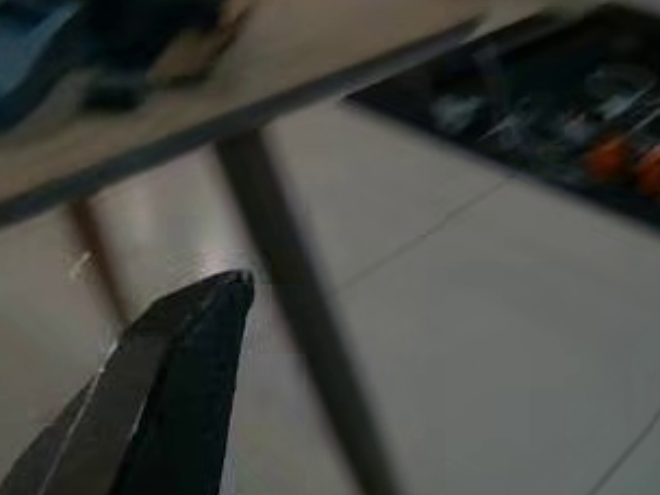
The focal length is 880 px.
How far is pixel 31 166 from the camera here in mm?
434

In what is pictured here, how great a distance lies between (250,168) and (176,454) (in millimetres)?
531

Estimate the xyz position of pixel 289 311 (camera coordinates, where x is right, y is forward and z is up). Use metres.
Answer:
(-0.029, 0.689, -0.047)

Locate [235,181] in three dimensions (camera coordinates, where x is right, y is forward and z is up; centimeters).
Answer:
(-6.4, 62.3, 4.6)

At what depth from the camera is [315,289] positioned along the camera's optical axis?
0.688m

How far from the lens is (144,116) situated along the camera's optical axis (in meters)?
0.471

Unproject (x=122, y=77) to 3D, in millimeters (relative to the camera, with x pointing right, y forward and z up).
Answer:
(-113, 501, 94)

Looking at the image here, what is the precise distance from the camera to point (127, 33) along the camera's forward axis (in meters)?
0.522

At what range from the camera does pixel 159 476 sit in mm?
84

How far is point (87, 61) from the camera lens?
1.702 ft

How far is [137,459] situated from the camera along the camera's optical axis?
80 mm

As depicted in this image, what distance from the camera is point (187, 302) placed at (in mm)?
105

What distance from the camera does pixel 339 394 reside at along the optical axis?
0.741 m
